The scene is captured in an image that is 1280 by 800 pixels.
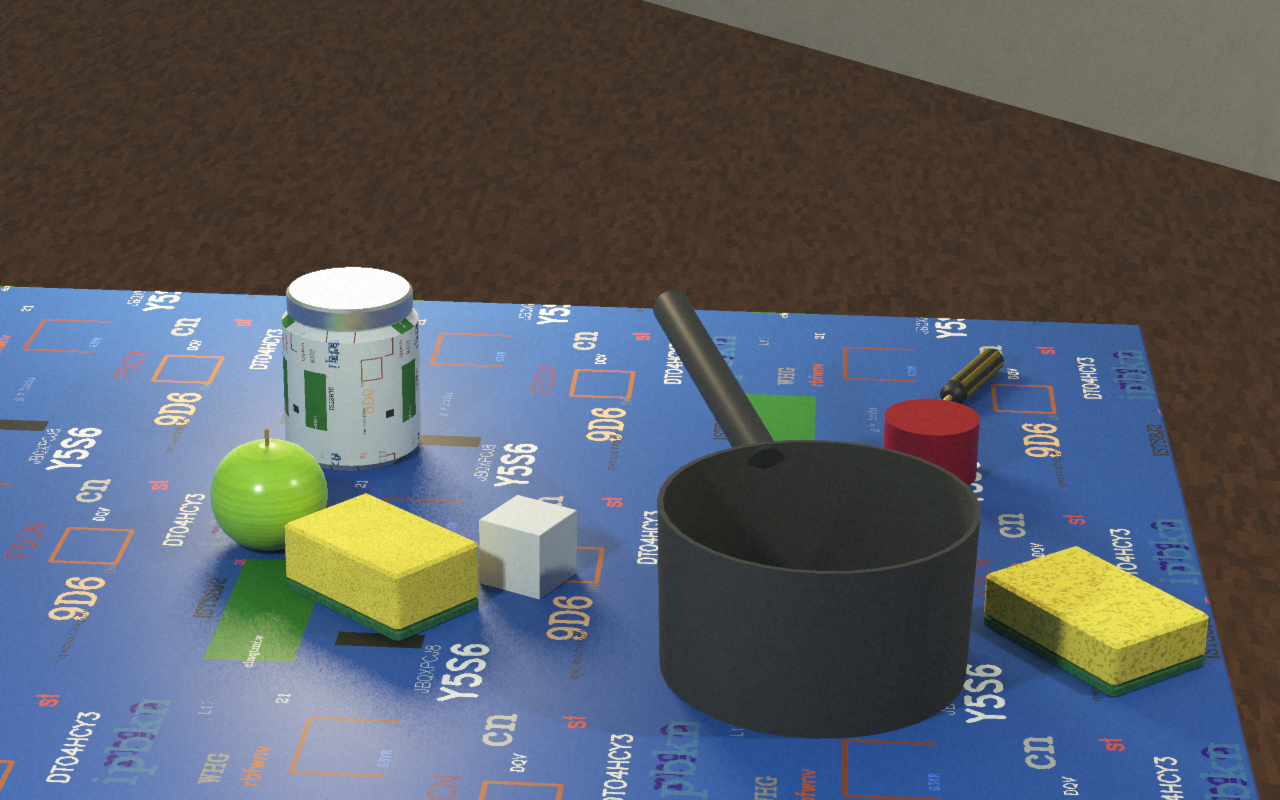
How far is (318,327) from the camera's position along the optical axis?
1814mm

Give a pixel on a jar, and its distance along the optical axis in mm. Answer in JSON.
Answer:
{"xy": [351, 368], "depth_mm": 1817}

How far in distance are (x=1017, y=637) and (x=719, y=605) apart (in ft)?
0.66

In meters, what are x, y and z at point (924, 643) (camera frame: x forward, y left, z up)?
(1.541, -0.146, -0.125)

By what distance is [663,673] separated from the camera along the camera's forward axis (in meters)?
1.60

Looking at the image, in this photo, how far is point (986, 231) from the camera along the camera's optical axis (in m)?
4.62

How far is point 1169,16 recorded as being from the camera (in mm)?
4943

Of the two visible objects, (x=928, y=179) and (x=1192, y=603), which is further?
(x=928, y=179)

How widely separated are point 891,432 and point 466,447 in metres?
0.27

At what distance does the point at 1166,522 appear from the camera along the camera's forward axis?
1.79m

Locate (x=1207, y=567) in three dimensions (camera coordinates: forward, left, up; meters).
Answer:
(3.526, -0.664, -0.196)

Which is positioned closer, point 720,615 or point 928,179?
point 720,615

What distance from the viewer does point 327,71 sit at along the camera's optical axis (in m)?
5.38

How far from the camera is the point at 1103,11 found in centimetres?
504.0

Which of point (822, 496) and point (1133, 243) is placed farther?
point (1133, 243)

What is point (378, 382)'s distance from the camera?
1826 millimetres

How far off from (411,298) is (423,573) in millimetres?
258

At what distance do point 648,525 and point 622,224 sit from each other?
287.1 centimetres
